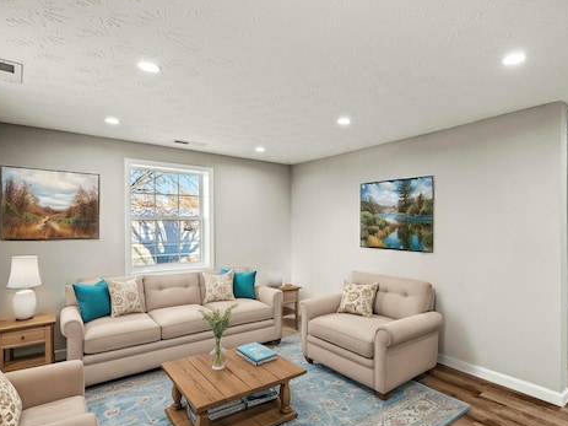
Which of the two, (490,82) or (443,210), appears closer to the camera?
(490,82)

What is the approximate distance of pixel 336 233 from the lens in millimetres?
4936

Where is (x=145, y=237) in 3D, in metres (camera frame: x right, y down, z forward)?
(-1.80, 0.34, 4.74)

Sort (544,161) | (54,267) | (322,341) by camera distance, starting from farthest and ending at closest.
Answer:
(54,267), (322,341), (544,161)

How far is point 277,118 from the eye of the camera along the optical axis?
3.42 m

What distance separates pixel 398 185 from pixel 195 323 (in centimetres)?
279

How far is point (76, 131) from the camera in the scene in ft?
13.7

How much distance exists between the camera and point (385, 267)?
4.13 m

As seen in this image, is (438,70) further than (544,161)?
No

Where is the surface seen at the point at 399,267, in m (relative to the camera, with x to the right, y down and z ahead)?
(1.41, 0.66, 3.96)

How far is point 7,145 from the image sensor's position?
3.89 meters

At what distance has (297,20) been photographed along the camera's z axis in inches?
70.2

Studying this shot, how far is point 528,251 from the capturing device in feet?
9.15

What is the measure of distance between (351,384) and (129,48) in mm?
3121

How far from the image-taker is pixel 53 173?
4088 mm

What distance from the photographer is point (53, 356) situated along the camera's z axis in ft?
11.7

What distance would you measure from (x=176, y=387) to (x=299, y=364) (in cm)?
139

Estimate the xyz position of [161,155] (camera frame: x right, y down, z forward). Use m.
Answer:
(-1.57, -0.74, 4.73)

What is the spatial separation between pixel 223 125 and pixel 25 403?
8.99 feet

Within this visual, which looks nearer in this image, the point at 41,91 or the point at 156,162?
the point at 41,91

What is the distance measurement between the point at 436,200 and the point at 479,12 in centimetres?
227

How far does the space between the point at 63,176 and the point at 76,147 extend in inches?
14.0

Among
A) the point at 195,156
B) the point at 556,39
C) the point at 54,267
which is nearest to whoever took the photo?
the point at 556,39
